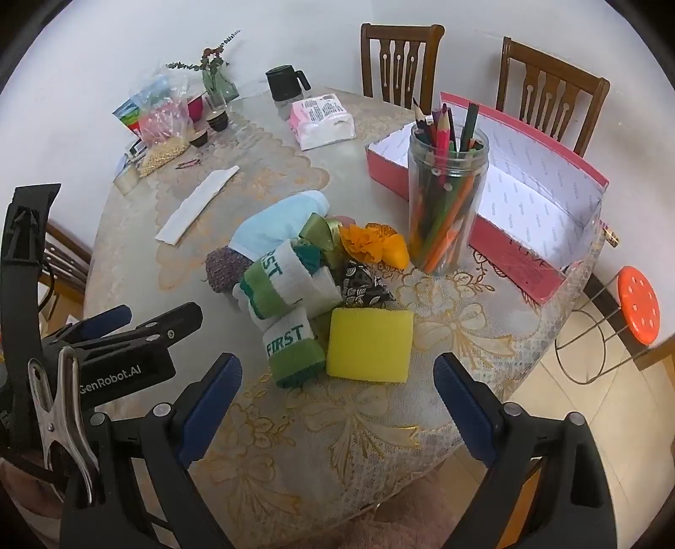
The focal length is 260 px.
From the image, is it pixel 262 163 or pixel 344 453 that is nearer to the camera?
pixel 344 453

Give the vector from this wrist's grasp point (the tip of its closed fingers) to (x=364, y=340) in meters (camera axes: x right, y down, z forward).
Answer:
(0.019, 0.008, 0.069)

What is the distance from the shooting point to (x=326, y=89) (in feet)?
2.017

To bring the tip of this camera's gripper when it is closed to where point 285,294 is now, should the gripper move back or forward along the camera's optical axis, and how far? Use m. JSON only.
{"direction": "forward", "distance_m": 0.052}

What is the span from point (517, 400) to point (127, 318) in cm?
110.2

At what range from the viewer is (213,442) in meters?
0.195

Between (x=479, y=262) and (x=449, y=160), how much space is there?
0.141m

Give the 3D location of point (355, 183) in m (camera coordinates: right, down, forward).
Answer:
(0.023, -0.136, 0.338)

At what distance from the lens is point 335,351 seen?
0.659 ft

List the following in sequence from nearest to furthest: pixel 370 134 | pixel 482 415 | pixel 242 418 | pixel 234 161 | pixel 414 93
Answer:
pixel 482 415
pixel 242 418
pixel 370 134
pixel 234 161
pixel 414 93

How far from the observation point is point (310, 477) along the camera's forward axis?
0.555 feet

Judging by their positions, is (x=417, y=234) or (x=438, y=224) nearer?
(x=438, y=224)

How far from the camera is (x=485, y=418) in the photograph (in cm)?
6.5

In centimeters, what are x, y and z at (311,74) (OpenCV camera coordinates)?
(-13.7, -107.2, 101.0)

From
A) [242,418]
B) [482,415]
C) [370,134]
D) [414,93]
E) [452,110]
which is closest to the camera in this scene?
[482,415]

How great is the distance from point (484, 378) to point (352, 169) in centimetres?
31.9

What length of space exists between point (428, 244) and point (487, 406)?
165mm

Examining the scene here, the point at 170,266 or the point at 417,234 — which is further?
the point at 170,266

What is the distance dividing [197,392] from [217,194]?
1.343 ft

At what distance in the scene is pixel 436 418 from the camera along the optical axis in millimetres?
178

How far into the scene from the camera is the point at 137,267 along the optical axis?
35.5 centimetres

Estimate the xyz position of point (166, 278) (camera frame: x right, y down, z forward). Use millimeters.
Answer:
(-250, -7, 319)

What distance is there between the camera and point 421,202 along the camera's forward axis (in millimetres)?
182

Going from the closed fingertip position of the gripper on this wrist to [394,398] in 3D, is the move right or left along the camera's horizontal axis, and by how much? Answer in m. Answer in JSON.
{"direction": "right", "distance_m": 0.044}

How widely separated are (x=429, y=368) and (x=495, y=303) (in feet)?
0.300

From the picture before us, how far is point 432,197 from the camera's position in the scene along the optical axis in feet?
0.555

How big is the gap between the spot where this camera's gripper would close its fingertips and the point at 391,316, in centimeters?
8.4
